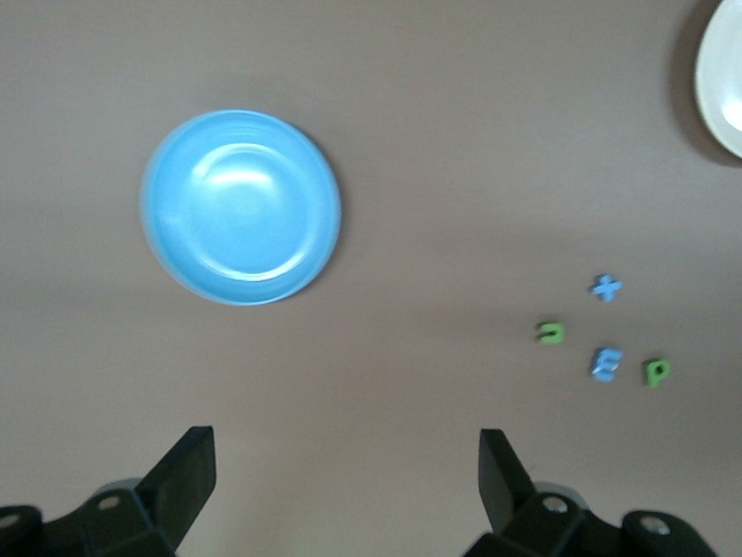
Vertical misalignment, gripper frame, to the blue plate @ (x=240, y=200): how much and which way, in mm? No need to be exact. Digits only. Use signs: + is up. Answer: 123
side-to-side offset of the blue plate from fingertips
Report lengths in mm. No need to be exact. Digits only. Count right as positive. Answer: -133
From the tips of the fingers, how far forward along the approach axis is the blue plate, in mm? No need to be exact. Digits only. Answer: 324
